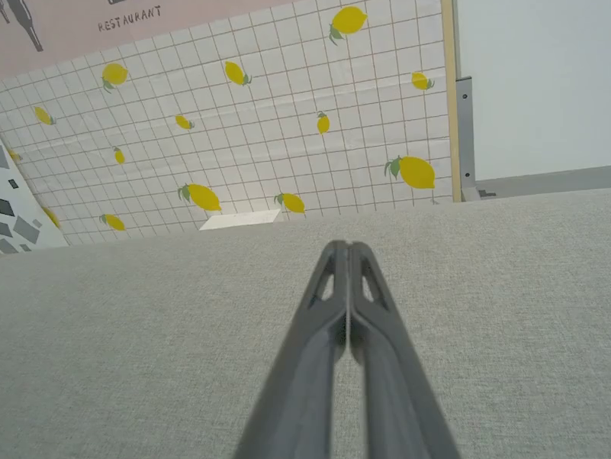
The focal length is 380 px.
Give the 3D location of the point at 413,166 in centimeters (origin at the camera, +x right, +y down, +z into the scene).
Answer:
(25.6, -15.0, 87.3)

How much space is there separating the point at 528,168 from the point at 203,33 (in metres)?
0.891

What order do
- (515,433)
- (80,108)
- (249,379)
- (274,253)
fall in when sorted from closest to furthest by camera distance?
1. (515,433)
2. (249,379)
3. (274,253)
4. (80,108)

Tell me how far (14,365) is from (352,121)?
28.77 inches

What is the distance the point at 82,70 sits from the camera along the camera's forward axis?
957 mm

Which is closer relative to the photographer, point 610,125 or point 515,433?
point 515,433

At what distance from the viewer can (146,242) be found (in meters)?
0.523

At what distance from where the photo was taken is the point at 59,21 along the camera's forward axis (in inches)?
35.53

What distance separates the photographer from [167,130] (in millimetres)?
993

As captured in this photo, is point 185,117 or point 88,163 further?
point 88,163

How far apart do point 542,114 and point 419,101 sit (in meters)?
0.371

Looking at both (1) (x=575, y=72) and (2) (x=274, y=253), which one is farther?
(1) (x=575, y=72)

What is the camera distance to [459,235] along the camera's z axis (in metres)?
0.344

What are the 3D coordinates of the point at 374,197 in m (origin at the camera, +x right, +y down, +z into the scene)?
(0.175, -0.081, 0.943)

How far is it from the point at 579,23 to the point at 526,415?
0.963 m

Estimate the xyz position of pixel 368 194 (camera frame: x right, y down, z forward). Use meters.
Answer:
(0.162, -0.089, 0.943)

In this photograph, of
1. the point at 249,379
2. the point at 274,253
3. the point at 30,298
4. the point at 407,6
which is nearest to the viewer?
the point at 249,379

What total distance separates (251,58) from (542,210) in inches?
27.82

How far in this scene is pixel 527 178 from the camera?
99.4cm

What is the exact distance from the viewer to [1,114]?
1.088 metres

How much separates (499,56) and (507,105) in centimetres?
12.2

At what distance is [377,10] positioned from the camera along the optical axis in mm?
731

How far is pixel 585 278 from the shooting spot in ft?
0.851
